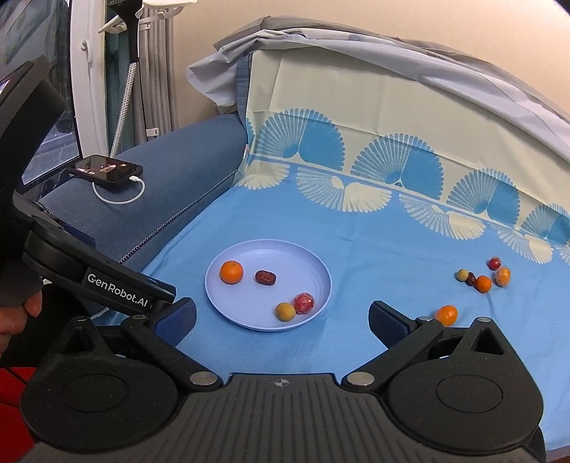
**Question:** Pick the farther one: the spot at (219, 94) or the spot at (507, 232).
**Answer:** Checking the spot at (219, 94) against the spot at (507, 232), the farther from the camera turns out to be the spot at (219, 94).

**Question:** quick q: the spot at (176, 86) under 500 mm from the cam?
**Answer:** no

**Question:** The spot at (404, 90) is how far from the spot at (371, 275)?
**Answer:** Straight-line distance, the spot at (371, 275) to the spot at (404, 90): 532 mm.

